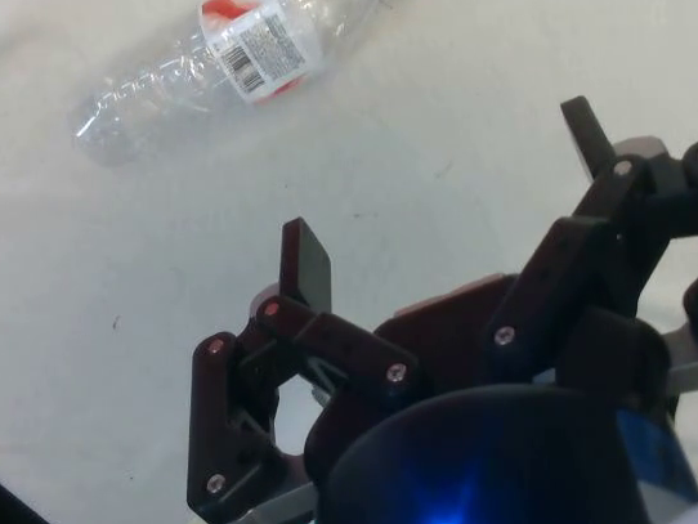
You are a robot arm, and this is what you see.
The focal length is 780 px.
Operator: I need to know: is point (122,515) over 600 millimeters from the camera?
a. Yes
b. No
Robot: a
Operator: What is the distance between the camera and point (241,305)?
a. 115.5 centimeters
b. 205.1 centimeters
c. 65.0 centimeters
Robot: c
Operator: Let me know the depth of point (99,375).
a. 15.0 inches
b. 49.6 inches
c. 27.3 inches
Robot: c
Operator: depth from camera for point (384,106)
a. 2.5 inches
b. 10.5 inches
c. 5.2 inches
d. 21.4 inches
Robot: d
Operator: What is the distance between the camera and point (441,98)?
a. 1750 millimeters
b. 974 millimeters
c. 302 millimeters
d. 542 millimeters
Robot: d
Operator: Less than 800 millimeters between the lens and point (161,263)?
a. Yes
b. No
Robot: a
